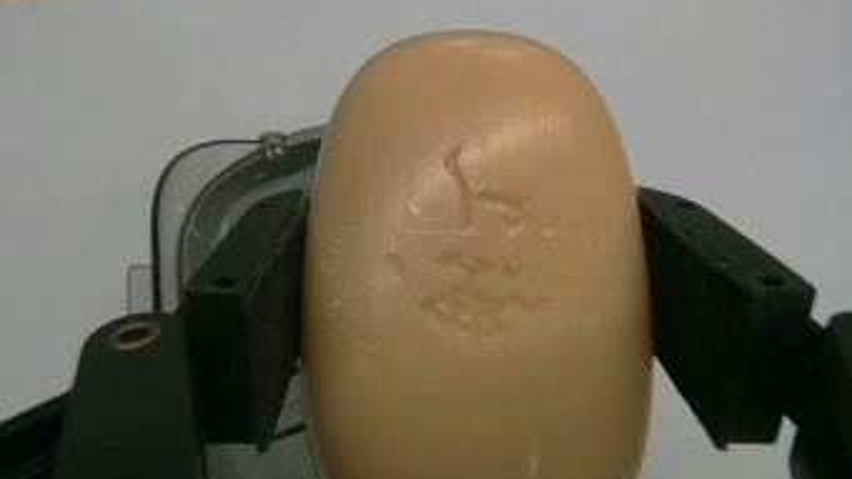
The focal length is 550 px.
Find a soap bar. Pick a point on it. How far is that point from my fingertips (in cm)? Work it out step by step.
Where the fingertips would meet: at (457, 232), depth: about 11.4 cm
Soap bar: at (474, 312), depth: about 7.4 cm
Forward = object depth - fingertip depth = 7.4 - 11.4 = -4.0 cm
Right of the fingertips: about -0.1 cm
Down from the fingertips: about 0.8 cm
Total distance = sqrt(forward^2 + right^2 + down^2) = sqrt((-4.0)^2 + (-0.1)^2 + 0.8^2) = 4.1 cm
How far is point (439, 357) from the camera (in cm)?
7.2
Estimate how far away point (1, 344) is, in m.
0.195
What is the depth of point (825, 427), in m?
0.062
